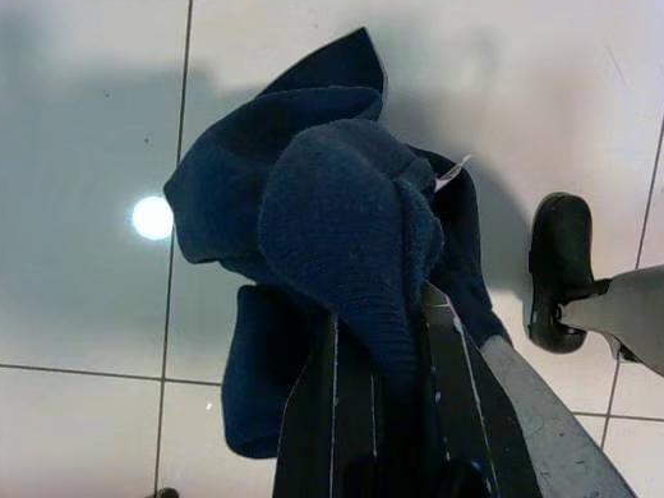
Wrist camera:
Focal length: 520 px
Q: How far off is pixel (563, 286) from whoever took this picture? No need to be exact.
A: Its depth is about 24 in.
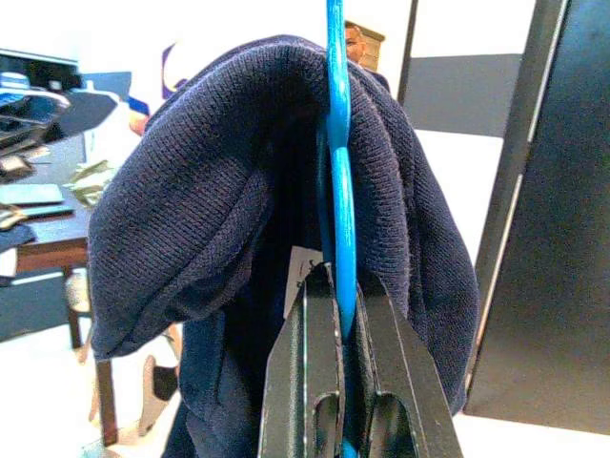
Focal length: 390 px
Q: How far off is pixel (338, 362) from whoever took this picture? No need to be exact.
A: Its depth is about 3 in.
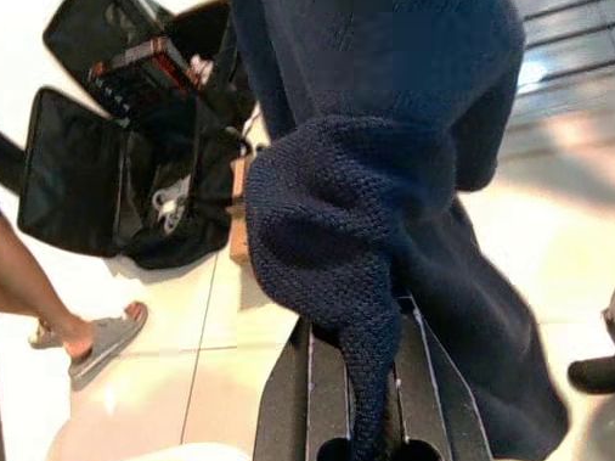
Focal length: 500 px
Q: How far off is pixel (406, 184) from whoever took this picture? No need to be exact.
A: Its depth is about 3 in.
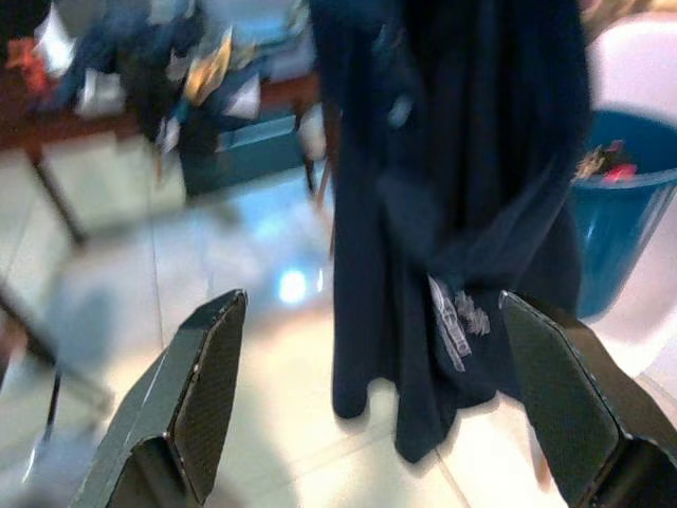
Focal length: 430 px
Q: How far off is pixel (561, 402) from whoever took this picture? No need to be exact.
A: Its depth is about 3 in.
